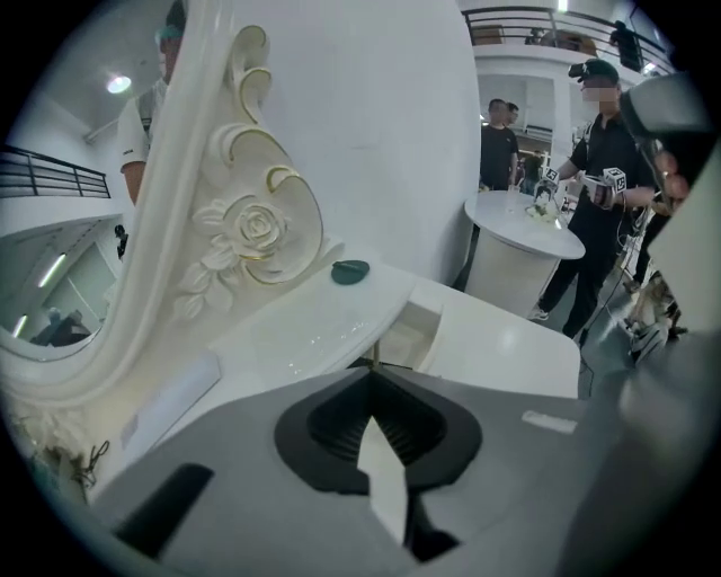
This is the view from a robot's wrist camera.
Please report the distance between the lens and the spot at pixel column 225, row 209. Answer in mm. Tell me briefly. Maybe 131 millimetres.
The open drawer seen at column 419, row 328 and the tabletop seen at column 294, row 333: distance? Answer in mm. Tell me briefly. Estimated: 155 millimetres.
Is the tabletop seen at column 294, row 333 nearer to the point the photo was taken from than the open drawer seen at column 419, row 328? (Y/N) Y.
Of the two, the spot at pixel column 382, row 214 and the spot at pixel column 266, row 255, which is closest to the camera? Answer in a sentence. The spot at pixel column 266, row 255 is closest.
